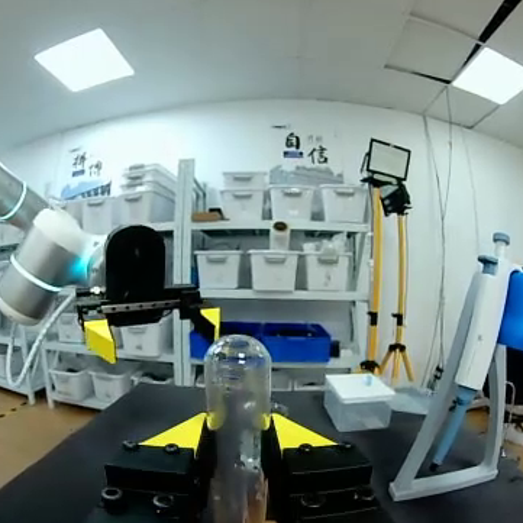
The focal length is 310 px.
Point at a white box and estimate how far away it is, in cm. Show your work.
Pixel: (274, 268)
Edges: (251, 270), (296, 270)
Apparent size = 296 − 251 = 45 px
Physical size ≈ 25.8 cm
Distance from the camera = focal length × physical size ÷ apparent size = 310 × 25.8 ÷ 45 = 177.7 cm
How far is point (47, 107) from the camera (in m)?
1.981
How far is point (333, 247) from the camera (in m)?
1.613
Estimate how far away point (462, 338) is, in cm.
25.2
